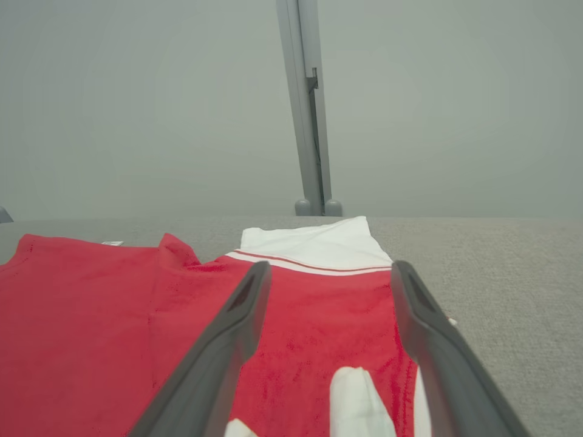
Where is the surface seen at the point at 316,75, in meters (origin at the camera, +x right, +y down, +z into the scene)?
(0.048, -0.267, 0.580)

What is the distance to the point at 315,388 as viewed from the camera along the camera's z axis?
0.154 m

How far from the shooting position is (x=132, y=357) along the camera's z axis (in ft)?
0.644

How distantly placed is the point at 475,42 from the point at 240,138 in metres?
0.471

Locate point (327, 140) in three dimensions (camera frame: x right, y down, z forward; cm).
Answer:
(7.4, -16.1, 62.8)

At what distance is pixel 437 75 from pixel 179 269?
0.526m

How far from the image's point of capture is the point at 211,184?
2.490 feet

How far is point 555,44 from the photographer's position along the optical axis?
0.444 metres

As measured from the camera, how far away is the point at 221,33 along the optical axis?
591 mm

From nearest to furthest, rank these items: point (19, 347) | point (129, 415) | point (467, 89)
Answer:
point (129, 415) < point (19, 347) < point (467, 89)

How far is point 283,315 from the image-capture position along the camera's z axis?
0.209 m

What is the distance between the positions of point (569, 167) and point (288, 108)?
1.824ft

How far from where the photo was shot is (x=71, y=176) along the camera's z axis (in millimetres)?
861

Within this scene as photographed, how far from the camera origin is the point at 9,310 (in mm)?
264

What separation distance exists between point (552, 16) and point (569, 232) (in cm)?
38.6

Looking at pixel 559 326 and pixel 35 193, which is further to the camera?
pixel 35 193

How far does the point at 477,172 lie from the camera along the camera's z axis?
0.571m

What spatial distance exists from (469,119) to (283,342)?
21.49 inches

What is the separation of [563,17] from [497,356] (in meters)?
0.561

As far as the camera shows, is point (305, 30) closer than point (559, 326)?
No

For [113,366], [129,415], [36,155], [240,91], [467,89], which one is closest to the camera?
[129,415]

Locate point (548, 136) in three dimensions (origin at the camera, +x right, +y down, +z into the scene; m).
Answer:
(0.469, -0.152, 0.505)
